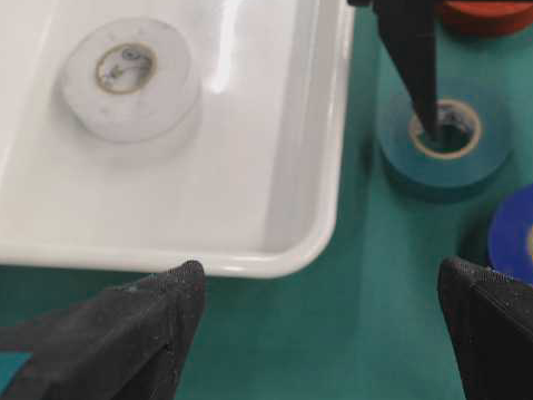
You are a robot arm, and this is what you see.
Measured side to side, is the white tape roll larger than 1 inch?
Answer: yes
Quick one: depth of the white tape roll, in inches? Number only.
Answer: 16.1
